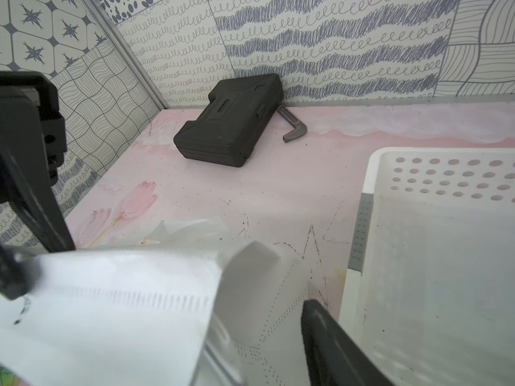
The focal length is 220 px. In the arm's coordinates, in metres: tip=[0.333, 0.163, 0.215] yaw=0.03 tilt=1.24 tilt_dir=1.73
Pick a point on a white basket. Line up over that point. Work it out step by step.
White basket: at (444, 302)
Where the gripper would land: (300, 368)
Gap right in the image ≈ 0.153 m
Gap up in the image ≈ 0.045 m
Image right, in the arm's axes = (cos(yaw), sin(yaw)) = (cos(0.03), sin(0.03)) = (1.000, 0.030)
Image up, in the arm's axes = (-sin(yaw), cos(yaw)) = (-0.030, 1.000)
Move = gap right · image right + gap up · image up = 0.153 · (1.000, 0.030) + 0.045 · (-0.030, 1.000) = (0.152, 0.050) m
New position = tip + move = (0.333, 0.163) + (0.152, 0.050) = (0.485, 0.213) m
Distance to move = √(0.152² + 0.050²) = 0.160 m
Lined up already (within 0.02 m)? 0.160 ≥ 0.02, so no
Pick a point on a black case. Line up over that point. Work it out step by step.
Black case: at (217, 138)
Where the gripper would land: (300, 368)
Gap right in the image ≈ -0.088 m
Gap up in the image ≈ 0.339 m
Image right, in the arm's axes = (cos(yaw), sin(yaw)) = (cos(0.03), sin(0.03)) = (1.000, 0.030)
Image up, in the arm's axes = (-sin(yaw), cos(yaw)) = (-0.030, 1.000)
Move = gap right · image right + gap up · image up = -0.088 · (1.000, 0.030) + 0.339 · (-0.030, 1.000) = (-0.098, 0.336) m
New position = tip + move = (0.333, 0.163) + (-0.098, 0.336) = (0.235, 0.499) m
Distance to move = √((-0.098)² + 0.336²) = 0.350 m
Lined up already (within 0.02 m)? 0.350 ≥ 0.02, so no
